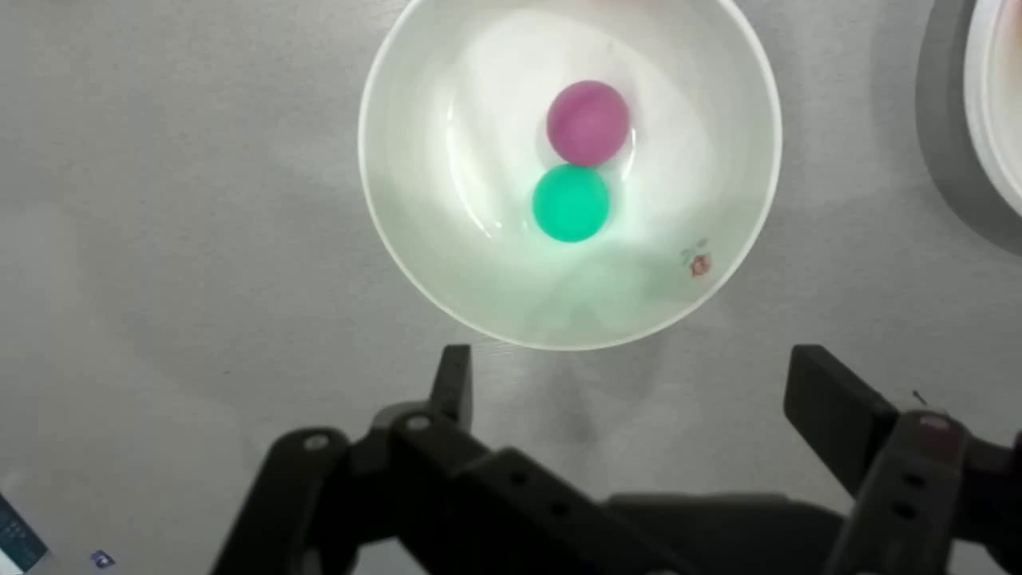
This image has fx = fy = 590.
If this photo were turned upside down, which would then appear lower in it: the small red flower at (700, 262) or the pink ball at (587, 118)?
the pink ball
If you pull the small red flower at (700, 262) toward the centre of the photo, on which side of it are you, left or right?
left
